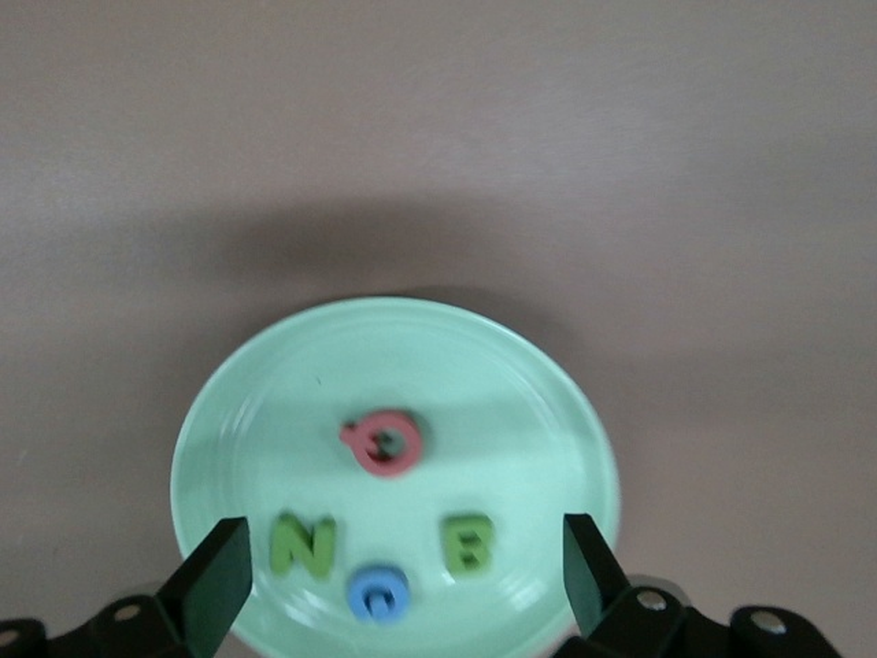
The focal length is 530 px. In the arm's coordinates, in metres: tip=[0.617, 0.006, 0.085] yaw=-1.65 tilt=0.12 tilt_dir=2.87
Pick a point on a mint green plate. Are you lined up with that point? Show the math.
Mint green plate: pixel (515, 446)
Going straight down, the gripper lands at: (420, 419)
Offset right in the image: about 0.044 m
Offset up in the image: about -0.014 m
Image right, in the arm's axes = (cos(yaw), sin(yaw)) = (cos(-1.65), sin(-1.65)) = (-0.079, -0.997)
Image up, in the arm's axes = (-sin(yaw), cos(yaw)) = (0.997, -0.079)
Move = offset right * image right + offset up * image up = 0.044 * (-0.079, -0.997) + (-0.014) * (0.997, -0.079) = (-0.017, -0.043) m
New position = tip + move = (0.617, 0.006) + (-0.017, -0.043) = (0.600, -0.037) m
Distance to move = sqrt((-0.017)^2 + (-0.043)^2) = 0.046 m
Lined up (within 0.02 m)? 0.046 >= 0.02, so no
